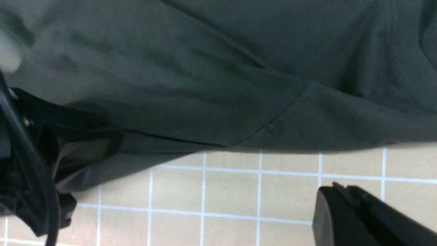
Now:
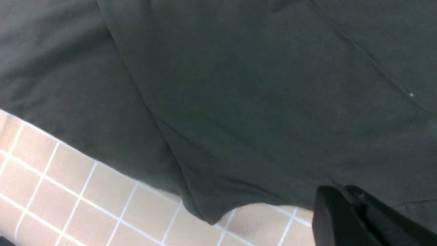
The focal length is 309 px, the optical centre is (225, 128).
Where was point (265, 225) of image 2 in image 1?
[181, 233]
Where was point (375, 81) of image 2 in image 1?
[223, 55]
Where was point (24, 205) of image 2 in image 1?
out of view
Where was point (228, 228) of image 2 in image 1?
out of view
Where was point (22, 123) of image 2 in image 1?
out of view
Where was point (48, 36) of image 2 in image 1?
out of view
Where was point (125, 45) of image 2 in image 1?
out of view
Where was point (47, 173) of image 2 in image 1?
out of view
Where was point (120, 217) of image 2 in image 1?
out of view
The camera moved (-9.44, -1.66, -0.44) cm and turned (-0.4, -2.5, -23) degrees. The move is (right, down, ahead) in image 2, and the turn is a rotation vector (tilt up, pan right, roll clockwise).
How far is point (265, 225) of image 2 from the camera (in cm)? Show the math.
Same point in image 1: (181, 233)
Lens distortion: small
Corrected for the turn = (181, 233) rotated by (0.4, 2.5, 23) degrees = (158, 207)
Parallax in x = 158 - 265 = -107 px
Pixels from centre = 158 - 225 = -67 px
Depth = (focal length * move right - pixels from centre * move ahead) / parallax = (309 * (-9.44) - (-67) * (-0.44)) / (-107) = (-2916.96 - 29.48) / (-107) = -2946.44 / (-107) = 27.5 cm
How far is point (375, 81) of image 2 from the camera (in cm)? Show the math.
Same point in image 1: (223, 55)
Lens distortion: small
Corrected for the turn = (223, 55) rotated by (0.4, 2.5, 23) degrees = (265, 60)
Parallax in x = 265 - 375 = -110 px
Pixels from centre = 265 - 225 = 40 px
Depth = (focal length * move right - pixels from centre * move ahead) / parallax = (309 * (-9.44) - 40 * (-0.44)) / (-110) = (-2916.96 - (-17.6)) / (-110) = -2899.36 / (-110) = 26.4 cm
